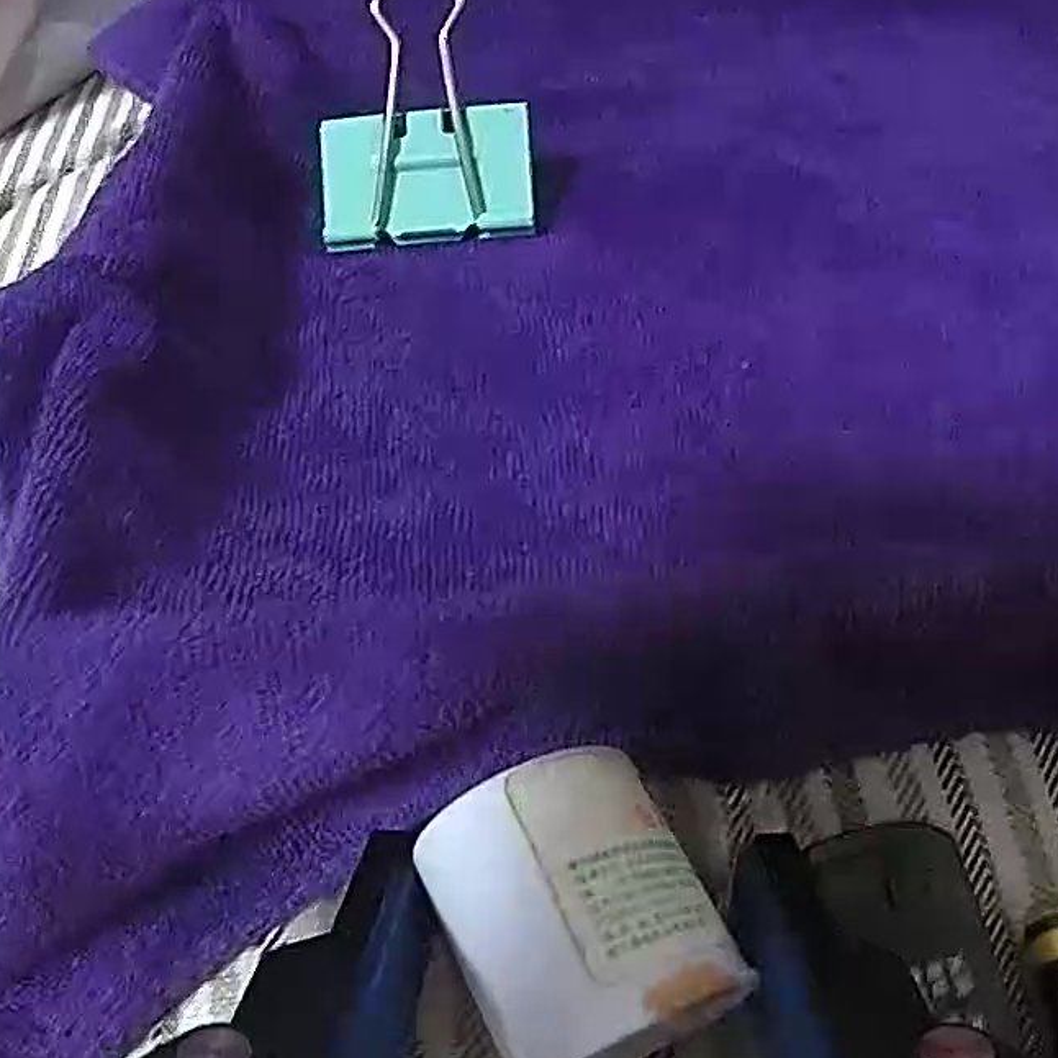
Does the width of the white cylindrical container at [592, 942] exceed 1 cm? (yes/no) Yes
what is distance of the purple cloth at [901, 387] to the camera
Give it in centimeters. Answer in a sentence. Looking through the camera, the purple cloth at [901, 387] is about 16.6 cm away.
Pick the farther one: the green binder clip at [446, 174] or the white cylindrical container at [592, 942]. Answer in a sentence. Between the green binder clip at [446, 174] and the white cylindrical container at [592, 942], the greater distance from the camera belongs to the green binder clip.
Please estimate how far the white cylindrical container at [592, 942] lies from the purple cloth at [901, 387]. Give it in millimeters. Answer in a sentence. The segment joining the white cylindrical container at [592, 942] and the purple cloth at [901, 387] has a length of 114 mm.
